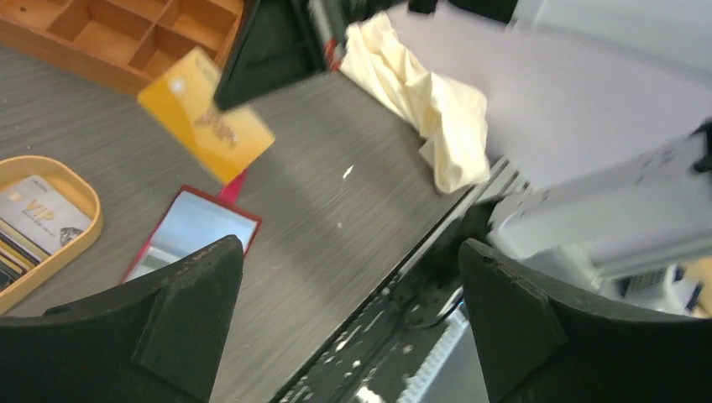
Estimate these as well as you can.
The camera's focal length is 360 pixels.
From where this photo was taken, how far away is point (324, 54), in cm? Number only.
26.2
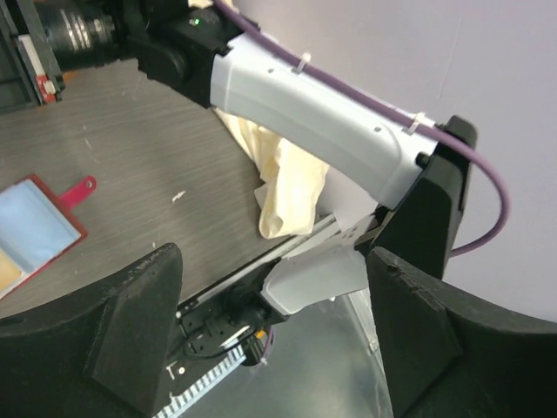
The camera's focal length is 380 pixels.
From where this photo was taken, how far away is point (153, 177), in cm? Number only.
58.4
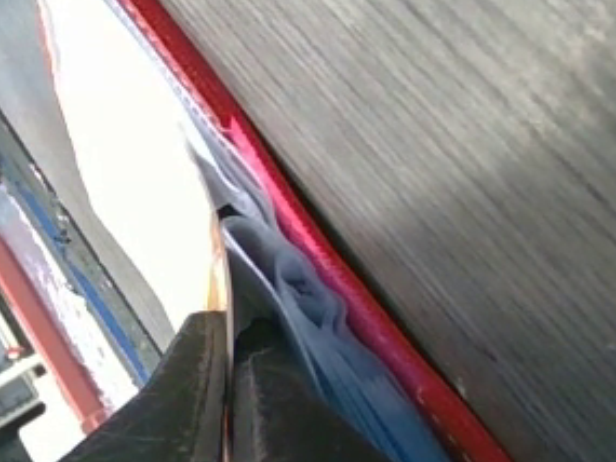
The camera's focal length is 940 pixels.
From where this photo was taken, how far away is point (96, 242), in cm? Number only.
33.9
